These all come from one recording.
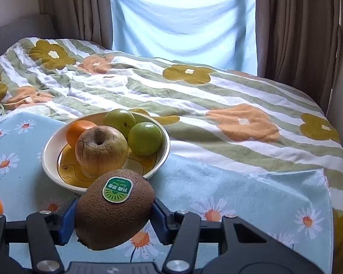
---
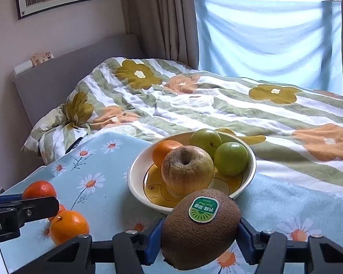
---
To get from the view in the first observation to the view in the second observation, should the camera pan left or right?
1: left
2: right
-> 1
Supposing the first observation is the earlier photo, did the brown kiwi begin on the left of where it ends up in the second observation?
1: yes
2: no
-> 1
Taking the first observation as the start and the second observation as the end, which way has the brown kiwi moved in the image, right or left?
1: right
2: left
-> 1
